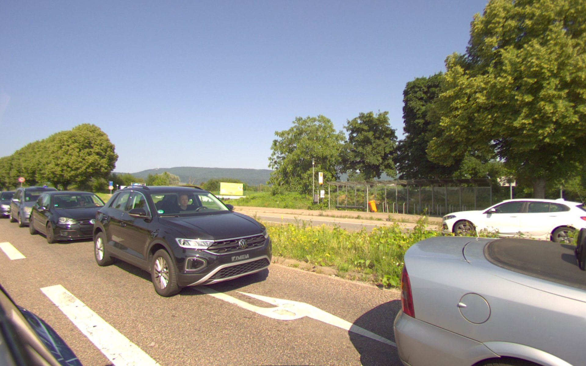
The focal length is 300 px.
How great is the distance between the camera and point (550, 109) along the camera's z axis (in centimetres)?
1381

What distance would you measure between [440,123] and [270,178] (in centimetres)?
1972

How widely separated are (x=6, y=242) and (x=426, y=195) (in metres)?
28.8

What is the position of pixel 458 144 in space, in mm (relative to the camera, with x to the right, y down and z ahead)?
(11638, -2527, 20863)

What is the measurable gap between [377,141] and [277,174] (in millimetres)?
11845

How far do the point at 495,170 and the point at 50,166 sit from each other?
81166 mm

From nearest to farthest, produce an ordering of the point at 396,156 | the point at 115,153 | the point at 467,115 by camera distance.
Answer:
the point at 467,115
the point at 396,156
the point at 115,153

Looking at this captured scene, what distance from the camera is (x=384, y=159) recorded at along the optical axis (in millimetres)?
34265

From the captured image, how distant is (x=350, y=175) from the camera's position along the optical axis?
32770 mm

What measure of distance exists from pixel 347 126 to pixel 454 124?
14.1 metres

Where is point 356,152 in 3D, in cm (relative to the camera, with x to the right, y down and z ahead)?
(778, -325, 3472)

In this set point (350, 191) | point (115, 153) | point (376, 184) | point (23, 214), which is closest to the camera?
point (23, 214)

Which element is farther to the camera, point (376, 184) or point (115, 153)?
point (115, 153)

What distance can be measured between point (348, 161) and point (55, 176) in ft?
222

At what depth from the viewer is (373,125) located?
32252 mm

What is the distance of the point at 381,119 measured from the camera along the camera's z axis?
102ft

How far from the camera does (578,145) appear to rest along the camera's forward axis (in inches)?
674

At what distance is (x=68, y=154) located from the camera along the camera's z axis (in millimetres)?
65768

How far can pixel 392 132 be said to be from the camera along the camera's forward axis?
32735mm

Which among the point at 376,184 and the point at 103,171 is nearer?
the point at 376,184

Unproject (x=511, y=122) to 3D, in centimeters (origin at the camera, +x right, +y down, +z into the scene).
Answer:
(1133, -293, 1550)

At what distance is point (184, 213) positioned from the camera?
600 cm

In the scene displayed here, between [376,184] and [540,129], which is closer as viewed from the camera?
[540,129]
